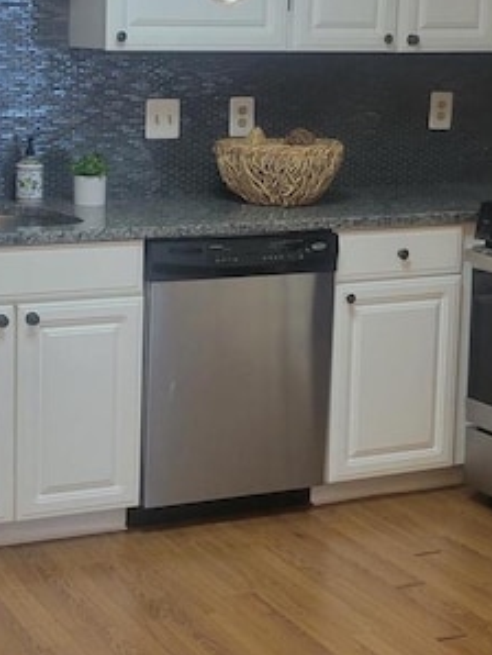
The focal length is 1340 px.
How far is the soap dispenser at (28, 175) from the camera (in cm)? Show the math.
Edges: (28, 135), (28, 207)
Physical size ≈ 21.3 cm
Apparent size = 207 − 135 = 72 px
Distance = focal length × physical size ÷ apparent size = 1340 × 21.3 ÷ 72 = 396.4 cm
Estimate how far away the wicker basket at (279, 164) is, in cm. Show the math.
Edges: (213, 156), (344, 158)
Physical size ≈ 38.9 cm
Apparent size = √((344 − 213)² + (158 − 156)²) = 131 px
Distance = focal length × physical size ÷ apparent size = 1340 × 38.9 ÷ 131 = 397.9 cm
